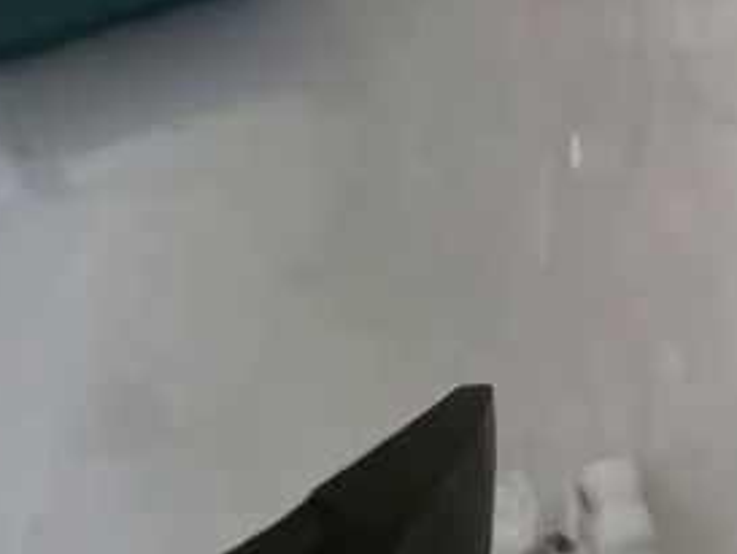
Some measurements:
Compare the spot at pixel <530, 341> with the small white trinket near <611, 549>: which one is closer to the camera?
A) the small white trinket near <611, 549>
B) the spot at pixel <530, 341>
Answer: A) the small white trinket near <611, 549>
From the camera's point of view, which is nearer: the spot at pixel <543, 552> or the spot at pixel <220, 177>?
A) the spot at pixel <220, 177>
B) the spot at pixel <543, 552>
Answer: B) the spot at pixel <543, 552>
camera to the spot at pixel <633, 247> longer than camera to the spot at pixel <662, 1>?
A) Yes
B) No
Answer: B) No
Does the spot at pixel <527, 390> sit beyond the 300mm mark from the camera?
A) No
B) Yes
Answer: A) No
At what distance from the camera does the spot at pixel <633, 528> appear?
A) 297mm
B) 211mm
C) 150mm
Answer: C) 150mm
